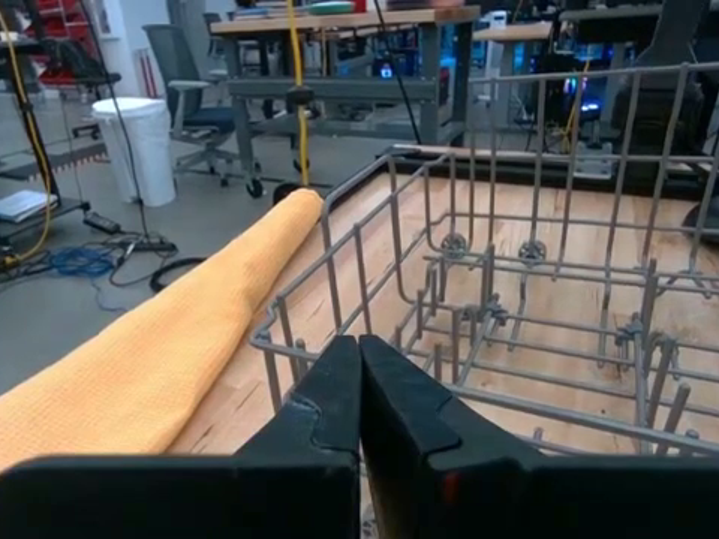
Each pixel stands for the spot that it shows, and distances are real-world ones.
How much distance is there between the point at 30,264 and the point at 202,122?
147.5 centimetres

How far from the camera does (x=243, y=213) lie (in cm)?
284.9

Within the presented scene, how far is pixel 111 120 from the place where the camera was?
9.098 ft

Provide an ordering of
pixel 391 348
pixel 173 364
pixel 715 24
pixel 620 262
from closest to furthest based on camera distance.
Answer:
1. pixel 391 348
2. pixel 173 364
3. pixel 620 262
4. pixel 715 24

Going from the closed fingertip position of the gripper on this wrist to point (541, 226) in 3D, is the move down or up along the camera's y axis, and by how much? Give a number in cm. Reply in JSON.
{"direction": "up", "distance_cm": 6.9}

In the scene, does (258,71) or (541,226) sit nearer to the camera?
(541,226)

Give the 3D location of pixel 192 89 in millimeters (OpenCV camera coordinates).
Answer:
(-1113, -1202, 3152)

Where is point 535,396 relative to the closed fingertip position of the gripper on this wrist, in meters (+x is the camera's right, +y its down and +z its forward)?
(0.116, 0.064, 0.223)

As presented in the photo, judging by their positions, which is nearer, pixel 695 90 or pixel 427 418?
pixel 427 418

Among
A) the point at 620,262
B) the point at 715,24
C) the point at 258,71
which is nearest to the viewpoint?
the point at 620,262

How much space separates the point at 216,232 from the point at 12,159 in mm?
2301

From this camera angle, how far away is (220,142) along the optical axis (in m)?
3.399

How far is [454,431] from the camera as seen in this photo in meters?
0.064

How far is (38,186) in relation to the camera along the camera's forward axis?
10.116 feet

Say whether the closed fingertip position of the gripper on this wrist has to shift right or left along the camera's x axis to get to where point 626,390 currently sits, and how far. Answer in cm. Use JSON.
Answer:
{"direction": "right", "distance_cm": 17.7}

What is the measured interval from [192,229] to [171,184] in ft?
2.044

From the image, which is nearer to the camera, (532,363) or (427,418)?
(427,418)

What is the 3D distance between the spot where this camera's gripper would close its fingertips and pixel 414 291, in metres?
0.345

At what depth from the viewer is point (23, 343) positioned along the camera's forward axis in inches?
68.94

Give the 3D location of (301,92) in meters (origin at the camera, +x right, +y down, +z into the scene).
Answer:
(-0.135, -0.411, 1.120)

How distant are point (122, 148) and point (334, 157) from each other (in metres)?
1.409

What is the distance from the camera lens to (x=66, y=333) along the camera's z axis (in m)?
1.810

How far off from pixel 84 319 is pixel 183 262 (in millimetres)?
530

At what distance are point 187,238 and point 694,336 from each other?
2.480 metres

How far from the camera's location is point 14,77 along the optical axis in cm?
219.2

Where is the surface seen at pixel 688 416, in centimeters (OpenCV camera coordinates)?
(20.2, 9.1, 31.4)

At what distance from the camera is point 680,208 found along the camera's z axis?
612 millimetres
